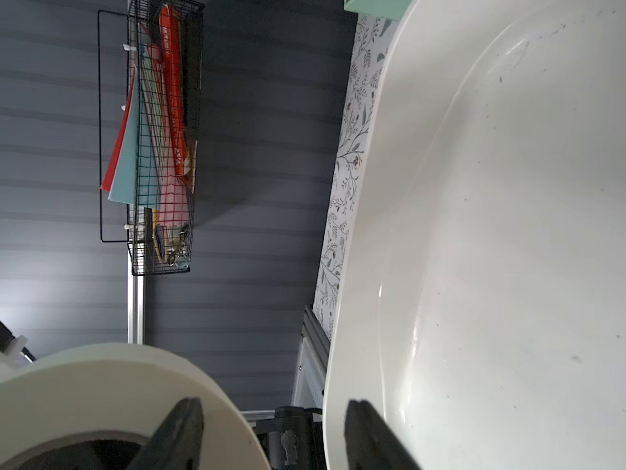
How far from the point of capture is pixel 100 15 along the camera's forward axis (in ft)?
1.583

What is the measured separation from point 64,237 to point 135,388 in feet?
2.038

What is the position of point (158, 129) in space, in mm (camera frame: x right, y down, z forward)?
(-208, -132, 407)

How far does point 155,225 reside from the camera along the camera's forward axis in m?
0.462

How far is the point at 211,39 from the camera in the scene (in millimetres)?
560

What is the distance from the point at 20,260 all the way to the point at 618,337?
781 mm

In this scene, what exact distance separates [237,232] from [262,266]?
3.59 inches

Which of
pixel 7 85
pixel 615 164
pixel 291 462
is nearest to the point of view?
pixel 615 164

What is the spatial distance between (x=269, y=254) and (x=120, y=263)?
0.298m

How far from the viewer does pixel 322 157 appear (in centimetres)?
67.4

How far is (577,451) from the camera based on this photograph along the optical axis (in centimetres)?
22.1

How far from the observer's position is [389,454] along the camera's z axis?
0.072 m

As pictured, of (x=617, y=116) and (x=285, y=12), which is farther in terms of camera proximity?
(x=285, y=12)

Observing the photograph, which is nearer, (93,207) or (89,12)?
(89,12)

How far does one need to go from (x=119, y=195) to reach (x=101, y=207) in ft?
0.703

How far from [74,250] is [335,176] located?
515 mm

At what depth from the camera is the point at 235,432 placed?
9.7cm

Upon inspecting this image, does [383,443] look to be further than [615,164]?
No

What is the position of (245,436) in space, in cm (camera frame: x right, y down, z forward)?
(-2.2, 5.9, 9.9)

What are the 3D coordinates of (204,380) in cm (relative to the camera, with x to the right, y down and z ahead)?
(-3.4, 4.1, 9.5)

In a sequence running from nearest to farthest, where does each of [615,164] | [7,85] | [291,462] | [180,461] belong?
[180,461], [615,164], [291,462], [7,85]

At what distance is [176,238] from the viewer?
485 millimetres

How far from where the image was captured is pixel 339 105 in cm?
66.0
